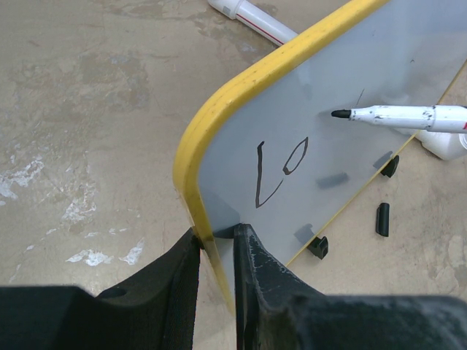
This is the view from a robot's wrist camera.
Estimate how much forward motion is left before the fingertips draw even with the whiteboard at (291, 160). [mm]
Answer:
18
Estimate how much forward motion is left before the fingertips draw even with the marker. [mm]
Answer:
8
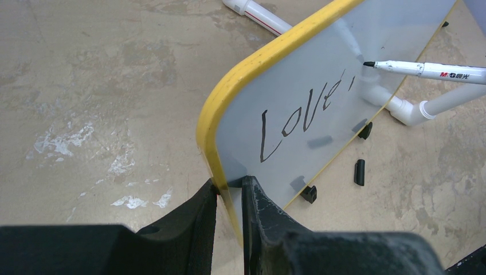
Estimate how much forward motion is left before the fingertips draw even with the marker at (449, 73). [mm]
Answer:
52
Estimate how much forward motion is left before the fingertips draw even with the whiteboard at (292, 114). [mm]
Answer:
19
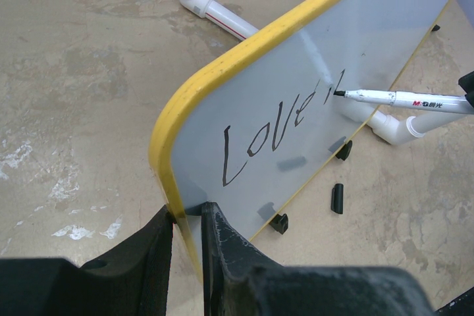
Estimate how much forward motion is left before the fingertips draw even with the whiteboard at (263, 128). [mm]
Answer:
21
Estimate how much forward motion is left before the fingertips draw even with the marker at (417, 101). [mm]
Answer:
59
